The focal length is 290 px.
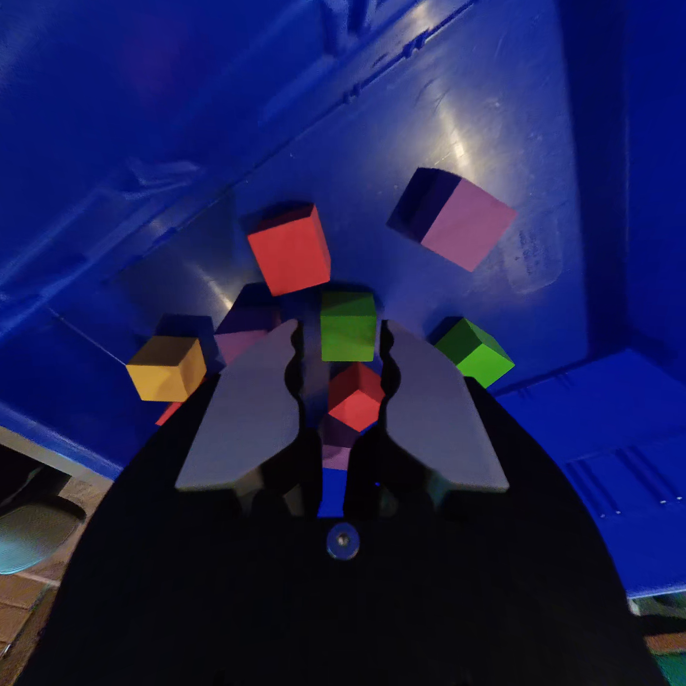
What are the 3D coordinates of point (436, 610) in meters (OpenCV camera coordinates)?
(0.014, 0.039, 0.042)

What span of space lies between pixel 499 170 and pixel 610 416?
14.0 centimetres

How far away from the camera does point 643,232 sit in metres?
0.123

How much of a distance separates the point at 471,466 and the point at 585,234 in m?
0.129

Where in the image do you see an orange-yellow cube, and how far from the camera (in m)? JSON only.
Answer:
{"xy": [167, 367], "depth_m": 0.139}

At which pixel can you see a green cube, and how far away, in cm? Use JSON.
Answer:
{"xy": [348, 326], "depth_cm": 12.7}

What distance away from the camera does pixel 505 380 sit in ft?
0.600

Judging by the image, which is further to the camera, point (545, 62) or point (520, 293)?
point (520, 293)

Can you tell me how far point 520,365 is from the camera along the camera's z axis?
0.176 m

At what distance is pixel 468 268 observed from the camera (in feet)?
0.372

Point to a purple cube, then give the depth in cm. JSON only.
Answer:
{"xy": [241, 330], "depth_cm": 13.0}

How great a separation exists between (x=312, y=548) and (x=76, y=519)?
44.5 centimetres

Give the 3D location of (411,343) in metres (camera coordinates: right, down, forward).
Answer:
(0.026, 0.000, 0.110)

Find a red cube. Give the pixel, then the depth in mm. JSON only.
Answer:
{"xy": [354, 399], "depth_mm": 154}

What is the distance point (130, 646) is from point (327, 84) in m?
0.130

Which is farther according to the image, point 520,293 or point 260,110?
point 520,293

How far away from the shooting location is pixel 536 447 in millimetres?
71

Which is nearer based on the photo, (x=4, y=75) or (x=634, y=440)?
(x=4, y=75)

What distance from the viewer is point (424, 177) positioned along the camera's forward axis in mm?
117

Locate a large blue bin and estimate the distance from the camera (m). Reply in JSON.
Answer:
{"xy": [464, 111], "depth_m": 0.105}

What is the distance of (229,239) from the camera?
129 mm

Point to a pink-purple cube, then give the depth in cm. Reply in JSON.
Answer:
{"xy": [464, 222], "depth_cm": 10.3}

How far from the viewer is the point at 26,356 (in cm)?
13.4
